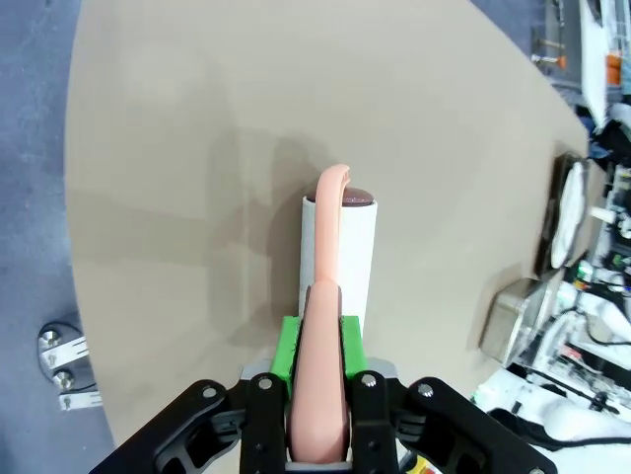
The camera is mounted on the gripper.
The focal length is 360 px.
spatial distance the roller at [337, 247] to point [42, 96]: 827 mm
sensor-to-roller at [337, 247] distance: 175 mm
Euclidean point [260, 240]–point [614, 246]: 4785 mm
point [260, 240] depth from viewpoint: 216 mm
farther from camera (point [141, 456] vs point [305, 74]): Point [305, 74]
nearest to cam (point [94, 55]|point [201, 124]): Point [94, 55]
